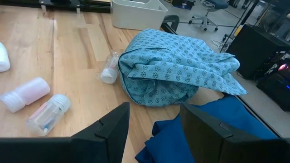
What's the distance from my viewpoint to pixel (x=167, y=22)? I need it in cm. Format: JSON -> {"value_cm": 60.6}
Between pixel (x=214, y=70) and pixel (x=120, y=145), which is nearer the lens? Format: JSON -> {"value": "pixel (x=120, y=145)"}
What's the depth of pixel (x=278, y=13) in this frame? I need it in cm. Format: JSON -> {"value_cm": 238.1}
